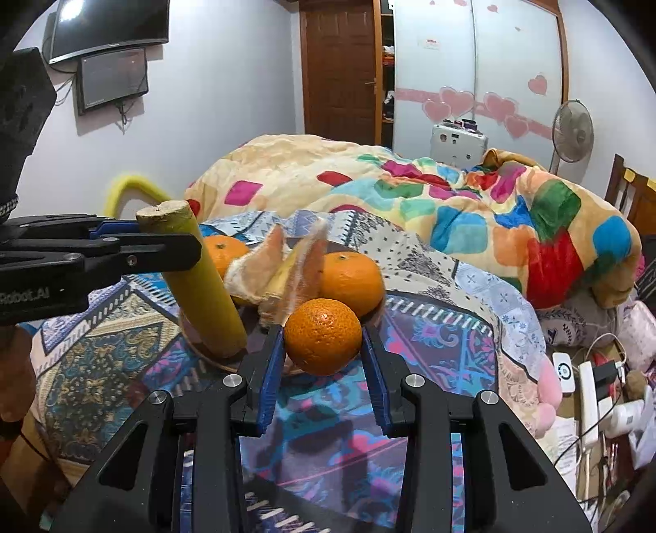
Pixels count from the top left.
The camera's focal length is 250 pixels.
true distance point column 434, row 259 to point column 294, row 73 (millimetres) ... 2780
viewer distance to point column 523, row 276 (millimetres) ... 355
farthest of point column 333, row 168 and point column 294, row 73 ... point column 294, row 73
closer one (point column 434, row 259, point column 352, row 340) ... point column 352, row 340
point column 223, row 116 depth (millimetres) ... 1502
